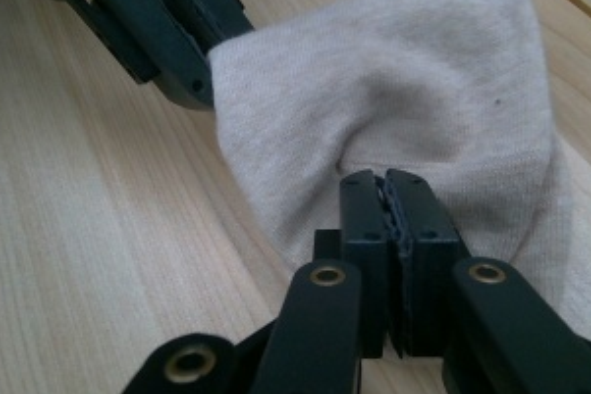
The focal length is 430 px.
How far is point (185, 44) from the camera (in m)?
0.11
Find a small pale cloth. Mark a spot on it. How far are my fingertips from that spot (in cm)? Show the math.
Where the fingertips would meet: pixel (376, 201), depth ≈ 11.2 cm
Small pale cloth: pixel (391, 83), depth ≈ 8.7 cm
Ahead = object depth - fingertip depth = 8.7 - 11.2 = -2.5 cm
Right of the fingertips ≈ 0.1 cm
Down from the fingertips ≈ -2.6 cm
Total distance = √(ahead² + right² + down²) = √((-2.5)² + 0.1² + (-2.6)²) = 3.6 cm
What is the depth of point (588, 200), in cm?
12.2
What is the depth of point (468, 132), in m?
0.09
